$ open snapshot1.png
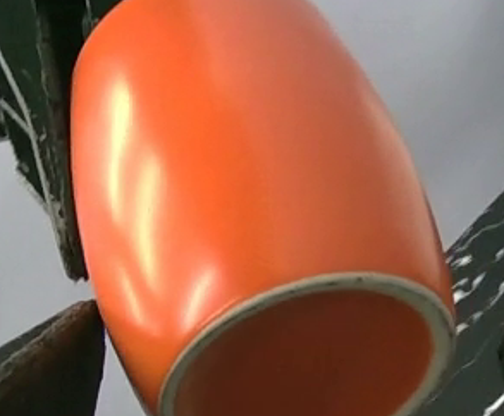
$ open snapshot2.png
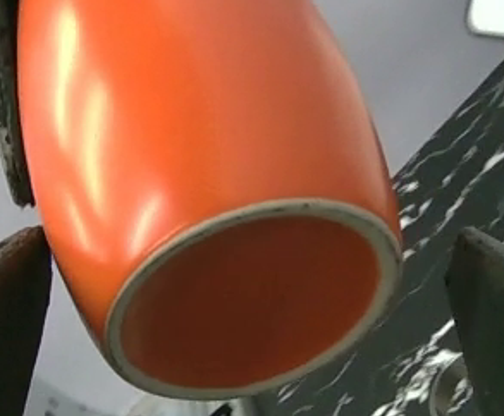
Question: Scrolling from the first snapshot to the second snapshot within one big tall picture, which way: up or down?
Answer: down

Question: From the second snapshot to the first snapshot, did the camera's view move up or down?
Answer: up

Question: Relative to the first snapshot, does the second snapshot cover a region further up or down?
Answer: down

